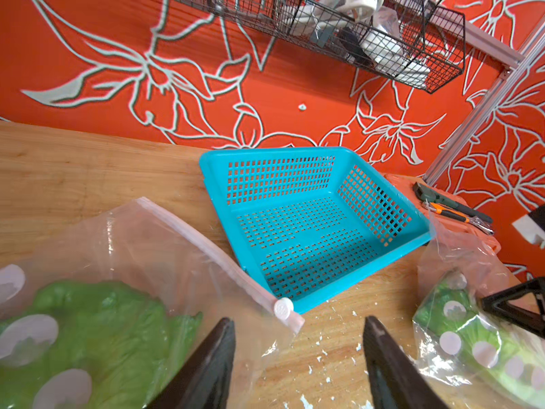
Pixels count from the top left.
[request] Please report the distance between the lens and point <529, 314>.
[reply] 253 millimeters
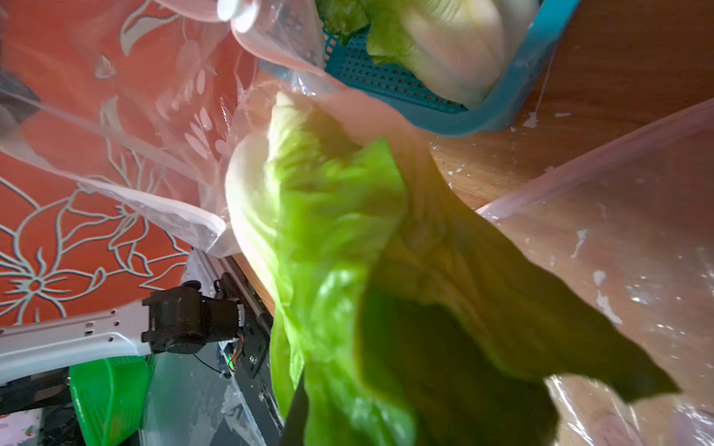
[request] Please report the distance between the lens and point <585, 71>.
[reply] 240 millimeters
